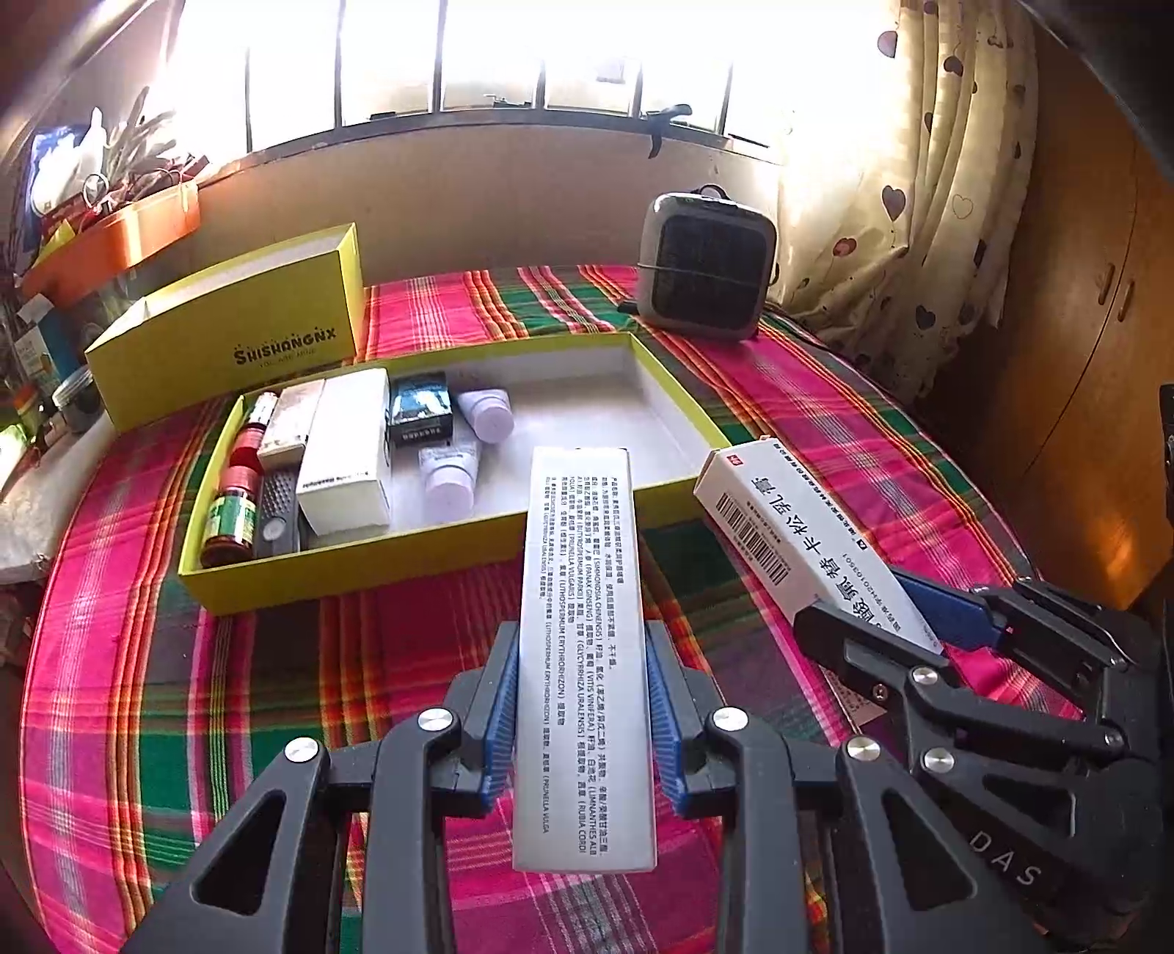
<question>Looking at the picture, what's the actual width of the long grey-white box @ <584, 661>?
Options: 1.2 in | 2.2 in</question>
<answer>1.2 in</answer>
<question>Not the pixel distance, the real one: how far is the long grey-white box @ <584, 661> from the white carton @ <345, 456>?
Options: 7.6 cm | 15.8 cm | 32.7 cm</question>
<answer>15.8 cm</answer>
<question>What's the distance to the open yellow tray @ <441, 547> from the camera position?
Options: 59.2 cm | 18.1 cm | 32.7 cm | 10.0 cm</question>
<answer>18.1 cm</answer>
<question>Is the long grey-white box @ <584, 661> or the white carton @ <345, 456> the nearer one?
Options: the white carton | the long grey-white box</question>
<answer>the long grey-white box</answer>
